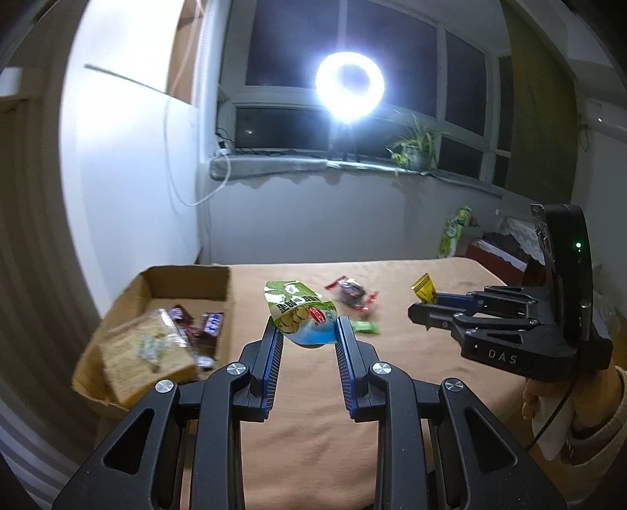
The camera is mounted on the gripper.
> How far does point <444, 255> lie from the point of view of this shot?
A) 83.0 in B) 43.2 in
B) 43.2 in
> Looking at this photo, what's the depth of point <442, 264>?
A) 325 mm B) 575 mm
B) 575 mm
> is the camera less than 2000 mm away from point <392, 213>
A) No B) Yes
B) Yes
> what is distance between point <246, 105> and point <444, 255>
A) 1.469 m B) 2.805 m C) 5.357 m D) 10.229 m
A) 1.469 m
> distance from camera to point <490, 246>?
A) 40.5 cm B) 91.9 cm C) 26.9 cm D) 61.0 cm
B) 91.9 cm
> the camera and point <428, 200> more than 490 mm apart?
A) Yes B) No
A) Yes
